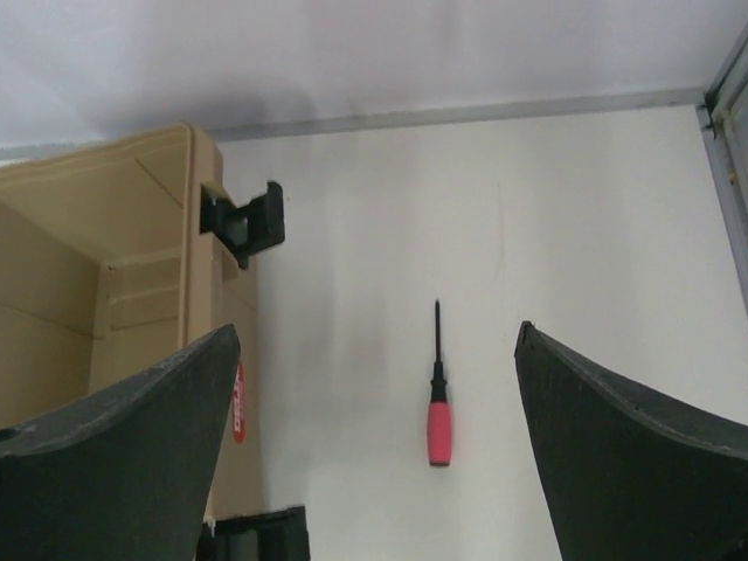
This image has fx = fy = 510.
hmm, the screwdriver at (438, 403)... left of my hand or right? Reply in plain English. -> To grasp the screwdriver at (438, 403), the jaws have to slide right.
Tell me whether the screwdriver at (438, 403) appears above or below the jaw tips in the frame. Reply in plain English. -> In the frame, the screwdriver at (438, 403) is below the jaw tips.
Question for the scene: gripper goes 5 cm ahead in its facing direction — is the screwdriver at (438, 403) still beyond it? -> Yes
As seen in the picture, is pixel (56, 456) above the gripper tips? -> No.
